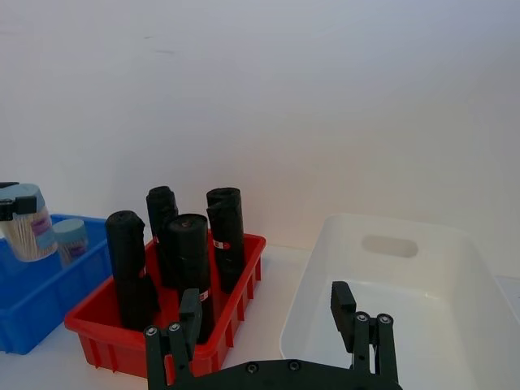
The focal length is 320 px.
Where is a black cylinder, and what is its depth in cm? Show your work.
Position in the image: (224, 202)
Opposite edges: (213, 241), (242, 239)
Span in the image = √((242 − 213)² + (241 − 239)²) = 29 px
Actual span ≈ 4.1 cm
Distance from the camera = focal length × actual span / span in the image = 320 × 4.1 / 29 = 45.2 cm
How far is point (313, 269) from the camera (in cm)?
40.3
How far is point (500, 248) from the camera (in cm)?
51.3
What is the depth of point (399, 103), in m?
0.478
